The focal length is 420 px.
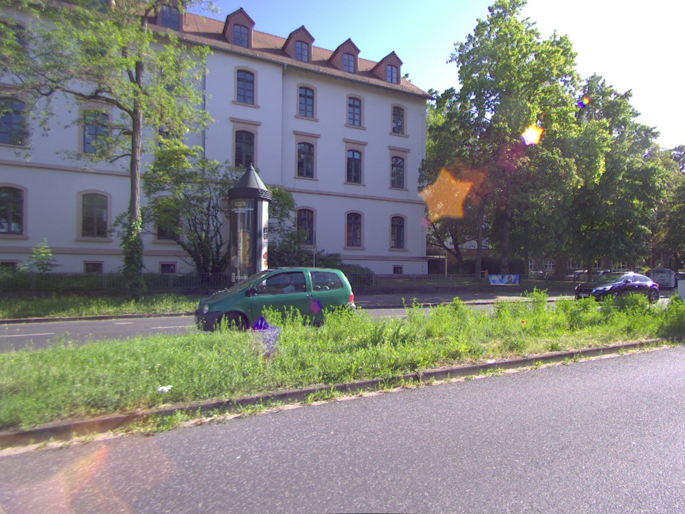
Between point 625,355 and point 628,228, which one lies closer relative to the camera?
point 625,355

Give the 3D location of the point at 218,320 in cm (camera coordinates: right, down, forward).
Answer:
(-212, 104, 738)

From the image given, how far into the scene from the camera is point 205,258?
20.3 m

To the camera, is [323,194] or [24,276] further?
[323,194]

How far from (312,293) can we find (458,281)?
1867 centimetres

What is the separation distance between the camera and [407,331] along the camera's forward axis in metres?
6.43

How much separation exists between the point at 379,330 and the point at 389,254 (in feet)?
77.7

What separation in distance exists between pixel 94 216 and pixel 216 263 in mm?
12214

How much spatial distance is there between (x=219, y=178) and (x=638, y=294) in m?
18.2

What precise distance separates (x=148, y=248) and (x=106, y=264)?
2128 mm

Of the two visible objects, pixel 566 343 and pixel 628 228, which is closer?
pixel 566 343

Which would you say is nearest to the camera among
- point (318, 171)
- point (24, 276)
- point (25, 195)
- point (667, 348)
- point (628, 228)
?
point (667, 348)

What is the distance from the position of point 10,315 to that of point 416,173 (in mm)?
24595

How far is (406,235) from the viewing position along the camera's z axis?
30.3 meters

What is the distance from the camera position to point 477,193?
27366mm

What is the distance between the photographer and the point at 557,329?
25.0 ft

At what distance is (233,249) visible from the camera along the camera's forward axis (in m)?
16.6

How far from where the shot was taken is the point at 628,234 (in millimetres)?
31373

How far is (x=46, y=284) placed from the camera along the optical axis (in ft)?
59.8

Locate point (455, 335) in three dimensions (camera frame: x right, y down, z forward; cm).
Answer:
(160, 107, 588)

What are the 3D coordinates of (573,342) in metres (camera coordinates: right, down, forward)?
(3.88, 1.37, 6.82)

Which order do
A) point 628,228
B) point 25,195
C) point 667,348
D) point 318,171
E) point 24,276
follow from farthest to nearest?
point 628,228 > point 318,171 > point 25,195 > point 24,276 > point 667,348

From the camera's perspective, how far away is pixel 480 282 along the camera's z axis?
1010 inches
